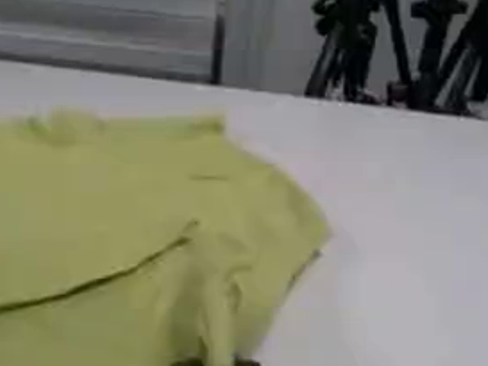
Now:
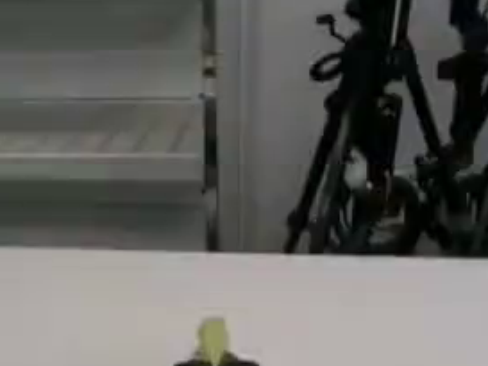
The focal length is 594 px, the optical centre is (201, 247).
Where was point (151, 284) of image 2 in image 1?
[162, 93]
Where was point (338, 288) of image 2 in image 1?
[281, 108]
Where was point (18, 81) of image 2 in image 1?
out of view
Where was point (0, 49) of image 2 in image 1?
out of view
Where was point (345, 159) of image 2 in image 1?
[329, 77]
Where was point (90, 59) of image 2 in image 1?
out of view
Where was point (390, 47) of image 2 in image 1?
out of view
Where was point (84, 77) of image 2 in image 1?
out of view
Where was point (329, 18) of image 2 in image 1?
out of view
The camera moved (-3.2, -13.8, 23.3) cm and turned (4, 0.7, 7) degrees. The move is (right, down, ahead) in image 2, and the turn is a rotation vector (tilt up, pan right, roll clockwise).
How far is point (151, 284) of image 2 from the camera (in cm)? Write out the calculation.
Same point in image 1: (162, 93)
Lens distortion: small
Without the rotation = (162, 93) rotated by (-4, -0.7, -7) degrees = (140, 143)
Disparity in y = 143 - 284 = -141 px
Pixels from centre = 143 - 247 = -104 px
Depth = (focal length * move down - pixels from centre * move ahead) / disparity = (594 * (-13.8) - (-104) * 23.3) / (-141) = (-8197.2 - (-2423.2)) / (-141) = -5774 / (-141) = 41.0 cm
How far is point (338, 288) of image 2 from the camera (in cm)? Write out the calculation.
Same point in image 1: (281, 108)
Lens distortion: small
Without the rotation = (281, 108) rotated by (-4, -0.7, -7) degrees = (258, 143)
Disparity in y = 143 - 288 = -145 px
Pixels from centre = 143 - 247 = -104 px
Depth = (focal length * move down - pixels from centre * move ahead) / disparity = (594 * (-13.8) - (-104) * 23.3) / (-145) = (-8197.2 - (-2423.2)) / (-145) = -5774 / (-145) = 39.8 cm
